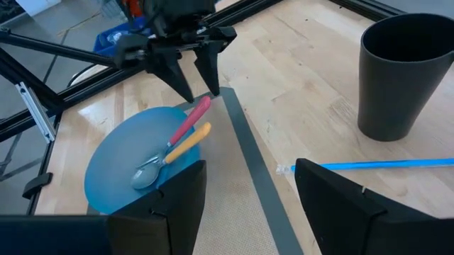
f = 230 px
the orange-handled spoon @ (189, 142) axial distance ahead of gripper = 17 cm.
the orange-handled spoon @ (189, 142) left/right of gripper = Left.
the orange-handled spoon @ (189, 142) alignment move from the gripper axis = Left by 6 cm; down by 6 cm.
